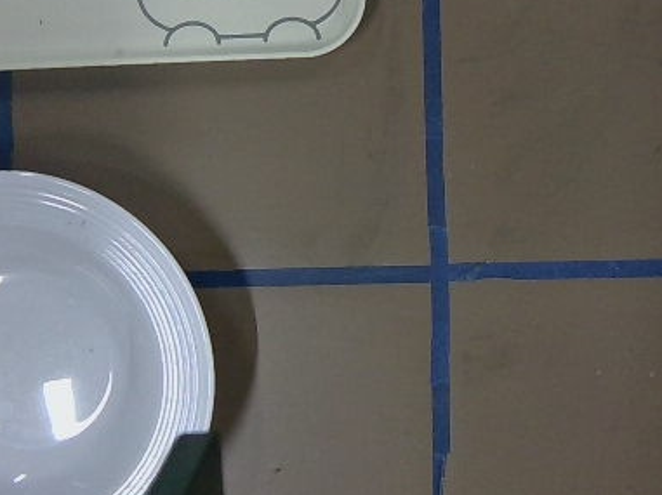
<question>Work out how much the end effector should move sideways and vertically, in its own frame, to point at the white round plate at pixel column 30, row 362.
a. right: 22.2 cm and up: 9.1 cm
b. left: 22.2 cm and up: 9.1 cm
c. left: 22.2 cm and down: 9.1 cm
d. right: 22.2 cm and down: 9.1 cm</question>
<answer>c. left: 22.2 cm and down: 9.1 cm</answer>
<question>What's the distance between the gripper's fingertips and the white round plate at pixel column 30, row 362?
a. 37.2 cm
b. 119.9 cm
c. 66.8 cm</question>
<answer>a. 37.2 cm</answer>
